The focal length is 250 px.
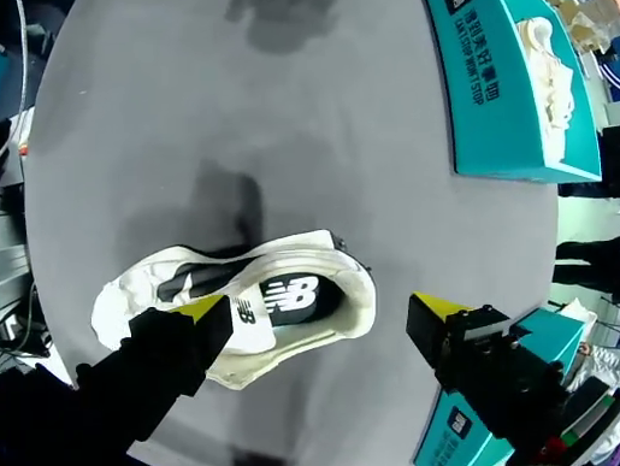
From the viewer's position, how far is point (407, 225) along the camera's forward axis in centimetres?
28.8

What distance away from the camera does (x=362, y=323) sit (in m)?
0.16

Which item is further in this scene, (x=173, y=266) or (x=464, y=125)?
(x=464, y=125)

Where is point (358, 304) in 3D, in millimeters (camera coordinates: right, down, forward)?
(31, 47, 163)

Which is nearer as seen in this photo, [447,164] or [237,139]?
[237,139]

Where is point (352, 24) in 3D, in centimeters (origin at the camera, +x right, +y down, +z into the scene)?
(5.2, -26.6, 24.5)

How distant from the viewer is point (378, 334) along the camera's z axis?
0.30 meters

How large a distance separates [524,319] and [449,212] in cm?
33.6

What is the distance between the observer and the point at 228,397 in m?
0.27

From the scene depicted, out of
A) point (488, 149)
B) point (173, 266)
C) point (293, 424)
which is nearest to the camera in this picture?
point (173, 266)

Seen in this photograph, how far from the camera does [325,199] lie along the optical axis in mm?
265

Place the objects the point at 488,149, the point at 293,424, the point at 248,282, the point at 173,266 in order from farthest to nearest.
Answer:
the point at 293,424, the point at 488,149, the point at 173,266, the point at 248,282

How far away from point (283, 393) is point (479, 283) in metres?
0.32

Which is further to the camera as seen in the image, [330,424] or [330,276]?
[330,424]

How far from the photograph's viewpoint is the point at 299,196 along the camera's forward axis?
26.0 cm

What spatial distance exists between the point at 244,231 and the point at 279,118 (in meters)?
0.12

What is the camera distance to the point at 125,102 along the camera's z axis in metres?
0.21

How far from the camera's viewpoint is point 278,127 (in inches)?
9.73

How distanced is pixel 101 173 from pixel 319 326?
282 mm

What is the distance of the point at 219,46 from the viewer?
22.1 centimetres

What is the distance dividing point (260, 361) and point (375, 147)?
243 millimetres

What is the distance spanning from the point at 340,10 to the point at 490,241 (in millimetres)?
400

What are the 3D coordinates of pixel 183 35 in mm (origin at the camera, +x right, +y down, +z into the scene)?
(-157, -230, 209)
